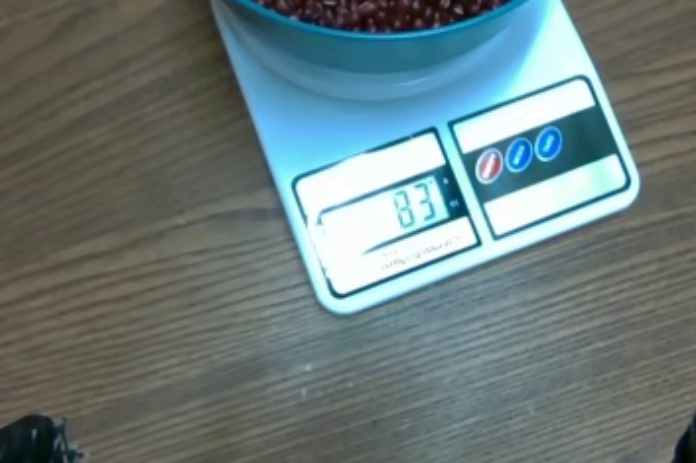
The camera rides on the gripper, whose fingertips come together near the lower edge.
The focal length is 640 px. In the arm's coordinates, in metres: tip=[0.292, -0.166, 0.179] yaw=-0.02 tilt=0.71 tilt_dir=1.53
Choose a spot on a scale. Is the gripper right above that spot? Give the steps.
Scale: pixel (545, 166)
Where the gripper would land: (366, 415)
Gap right in the picture ≈ 0.077 m
Gap up in the picture ≈ 0.108 m
Picture right, in the arm's axes = (cos(yaw), sin(yaw)) = (cos(-0.02), sin(-0.02)) = (1.000, -0.020)
Picture up, in the arm's axes = (-sin(yaw), cos(yaw)) = (0.020, 1.000)
Move = gap right × picture right + gap up × picture up = 0.077 × (1.000, -0.020) + 0.108 × (0.020, 1.000) = (0.079, 0.106) m
Target = tip + move = (0.292, -0.166) + (0.079, 0.106) = (0.371, -0.060) m
Length of the move = √(0.079² + 0.106²) = 0.132 m
Lined up (within 0.02 m)? 0.132 ≥ 0.02, so no
